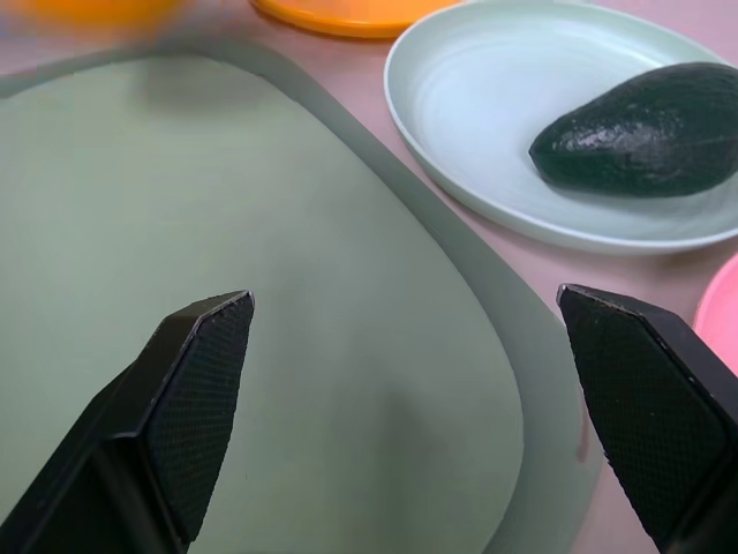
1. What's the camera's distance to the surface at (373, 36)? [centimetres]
27.1
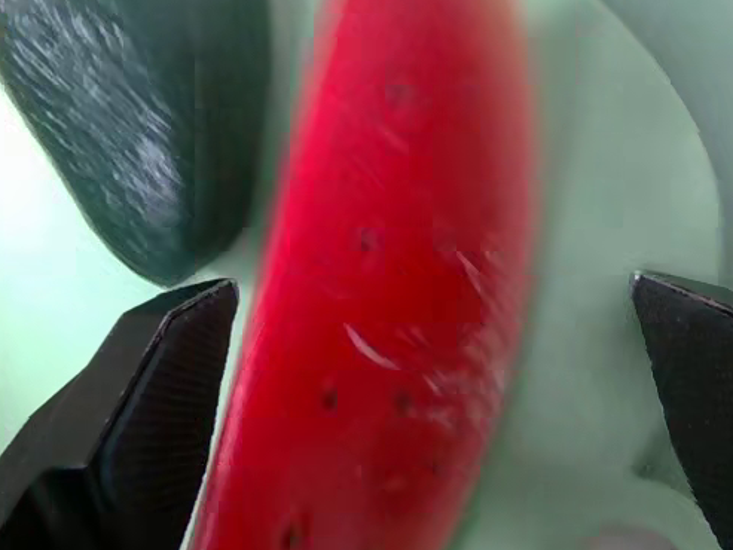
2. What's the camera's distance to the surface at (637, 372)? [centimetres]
10.3
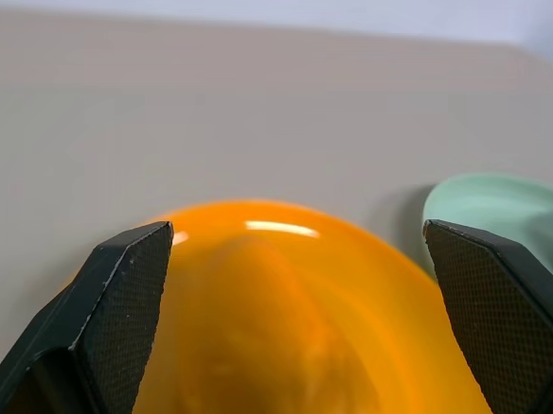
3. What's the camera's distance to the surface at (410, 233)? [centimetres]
24.5
